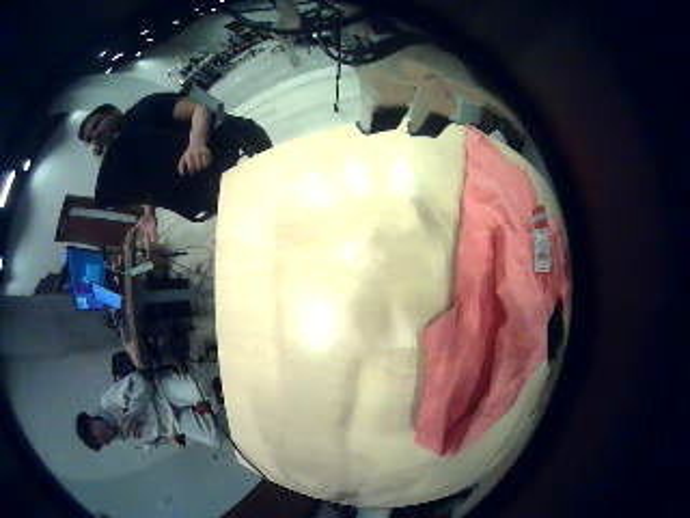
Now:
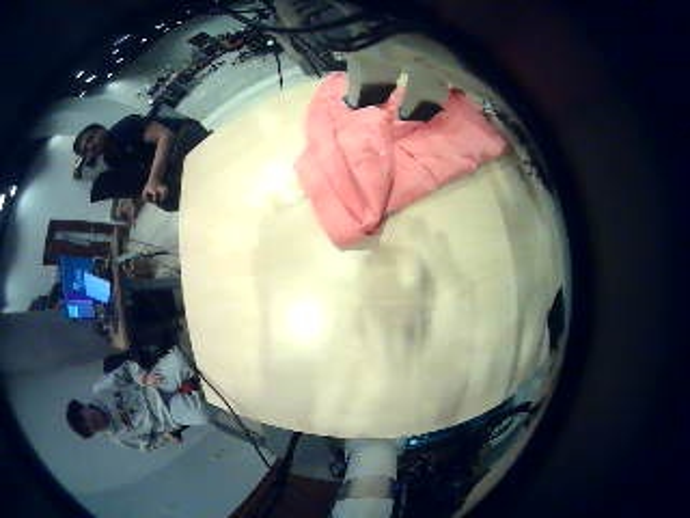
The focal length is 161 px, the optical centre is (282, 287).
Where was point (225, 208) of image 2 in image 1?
[300, 323]
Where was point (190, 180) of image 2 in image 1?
[232, 225]
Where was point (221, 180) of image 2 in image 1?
[293, 264]
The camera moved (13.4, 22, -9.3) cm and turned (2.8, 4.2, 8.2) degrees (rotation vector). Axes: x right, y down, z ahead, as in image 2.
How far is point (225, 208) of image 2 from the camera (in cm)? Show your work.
In image 1: (300, 323)
Lens distortion: too large to triangulate
Depth by eye ≈ 30.3 cm
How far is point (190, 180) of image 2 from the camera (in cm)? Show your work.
In image 1: (232, 225)
Lens distortion: too large to triangulate
Depth by eye ≈ 36.5 cm
